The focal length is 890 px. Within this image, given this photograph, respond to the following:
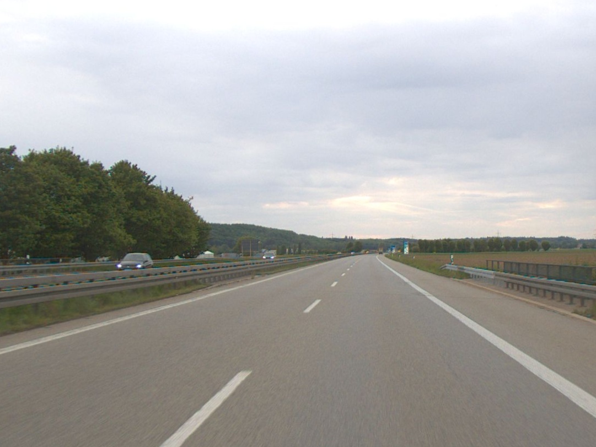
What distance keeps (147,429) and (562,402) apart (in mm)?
4235

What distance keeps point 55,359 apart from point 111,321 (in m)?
7.05

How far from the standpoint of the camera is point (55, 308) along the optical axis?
2139 centimetres

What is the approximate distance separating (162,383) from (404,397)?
294 centimetres

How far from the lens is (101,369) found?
39.2ft

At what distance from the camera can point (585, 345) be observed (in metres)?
14.9

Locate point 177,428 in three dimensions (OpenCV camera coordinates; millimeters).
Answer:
(-1051, 1712, 7902)

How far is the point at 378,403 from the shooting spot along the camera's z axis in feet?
30.2

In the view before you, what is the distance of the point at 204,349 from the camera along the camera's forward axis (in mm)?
14345

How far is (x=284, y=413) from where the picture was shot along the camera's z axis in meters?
8.63

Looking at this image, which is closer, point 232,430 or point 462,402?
point 232,430

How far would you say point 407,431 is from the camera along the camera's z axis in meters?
7.66

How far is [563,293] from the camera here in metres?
27.1

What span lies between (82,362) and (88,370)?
0.84m

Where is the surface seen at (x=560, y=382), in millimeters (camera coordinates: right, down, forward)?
(3194, 1844, 10545)

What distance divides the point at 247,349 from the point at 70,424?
6.24 meters

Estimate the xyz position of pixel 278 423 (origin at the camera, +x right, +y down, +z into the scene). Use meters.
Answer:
(-0.17, 1.73, 8.10)

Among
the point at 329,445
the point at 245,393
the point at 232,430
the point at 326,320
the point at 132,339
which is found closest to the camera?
the point at 329,445

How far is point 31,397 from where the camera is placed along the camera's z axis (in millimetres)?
9712

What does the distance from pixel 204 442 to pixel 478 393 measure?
3716 mm

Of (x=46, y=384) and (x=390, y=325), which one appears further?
(x=390, y=325)

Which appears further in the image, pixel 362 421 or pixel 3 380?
pixel 3 380

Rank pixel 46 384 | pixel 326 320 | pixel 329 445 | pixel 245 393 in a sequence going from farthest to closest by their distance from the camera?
pixel 326 320 → pixel 46 384 → pixel 245 393 → pixel 329 445
